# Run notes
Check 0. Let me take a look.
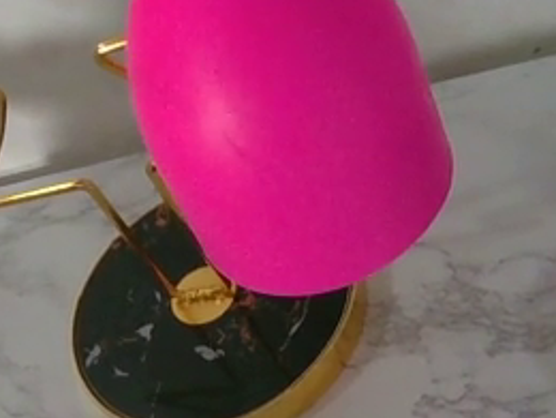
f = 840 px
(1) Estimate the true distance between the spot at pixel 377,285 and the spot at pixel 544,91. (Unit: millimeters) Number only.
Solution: 136
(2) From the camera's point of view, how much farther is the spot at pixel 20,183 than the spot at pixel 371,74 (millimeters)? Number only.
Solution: 356
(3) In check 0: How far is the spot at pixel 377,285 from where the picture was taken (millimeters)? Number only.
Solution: 425
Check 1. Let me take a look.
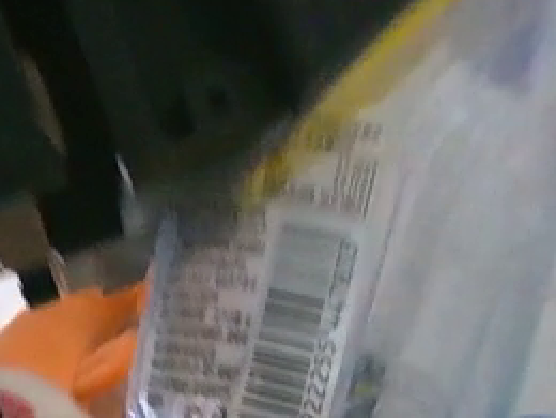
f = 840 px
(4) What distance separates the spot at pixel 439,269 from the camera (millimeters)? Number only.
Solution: 113
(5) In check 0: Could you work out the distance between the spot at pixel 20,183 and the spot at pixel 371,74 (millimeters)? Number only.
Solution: 409
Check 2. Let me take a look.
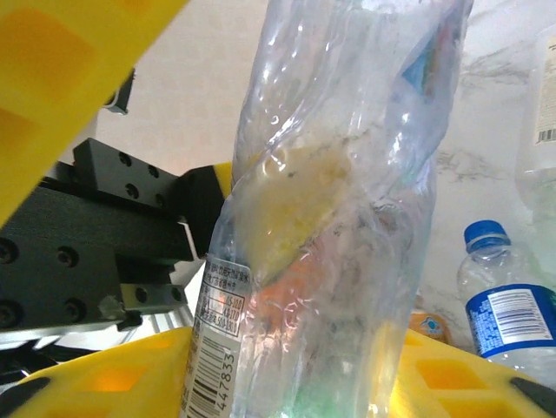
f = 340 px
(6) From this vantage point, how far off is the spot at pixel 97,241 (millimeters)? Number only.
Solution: 106
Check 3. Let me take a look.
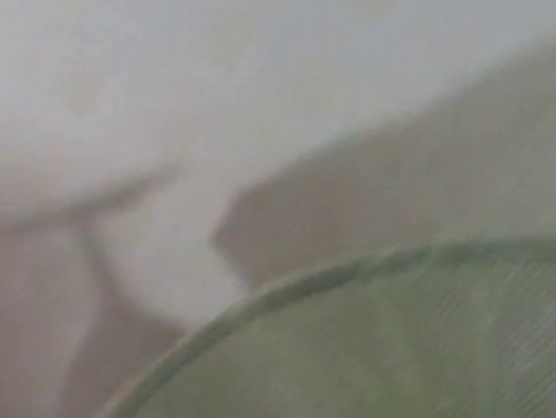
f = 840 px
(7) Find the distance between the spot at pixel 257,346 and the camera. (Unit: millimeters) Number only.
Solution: 345
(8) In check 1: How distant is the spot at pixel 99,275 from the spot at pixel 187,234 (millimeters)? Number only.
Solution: 16
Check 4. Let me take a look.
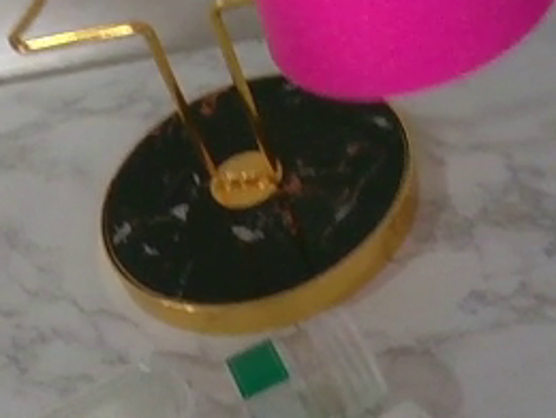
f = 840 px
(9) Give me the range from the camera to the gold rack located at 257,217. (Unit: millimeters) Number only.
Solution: 398
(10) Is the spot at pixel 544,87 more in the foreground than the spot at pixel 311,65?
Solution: No
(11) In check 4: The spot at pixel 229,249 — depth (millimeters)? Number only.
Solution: 390
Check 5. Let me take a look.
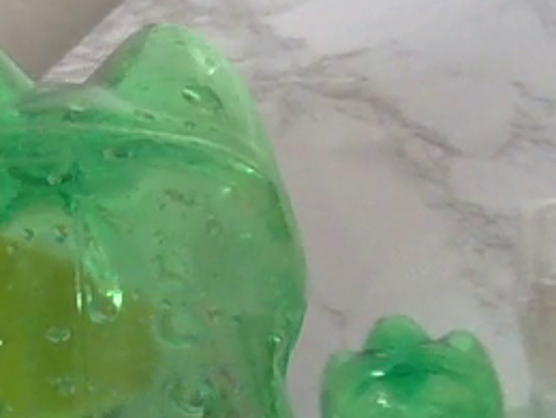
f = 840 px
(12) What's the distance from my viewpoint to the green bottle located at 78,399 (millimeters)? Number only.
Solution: 71
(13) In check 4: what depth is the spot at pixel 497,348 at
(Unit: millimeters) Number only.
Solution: 347
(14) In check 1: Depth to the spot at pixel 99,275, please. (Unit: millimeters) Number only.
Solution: 113
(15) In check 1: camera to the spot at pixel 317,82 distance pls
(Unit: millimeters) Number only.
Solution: 89
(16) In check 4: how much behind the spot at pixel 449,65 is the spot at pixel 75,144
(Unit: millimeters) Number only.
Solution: 267
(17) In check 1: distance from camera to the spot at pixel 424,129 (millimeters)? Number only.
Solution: 109
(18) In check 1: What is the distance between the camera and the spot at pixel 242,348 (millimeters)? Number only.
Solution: 106
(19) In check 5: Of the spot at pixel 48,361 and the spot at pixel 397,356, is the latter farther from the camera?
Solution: Yes
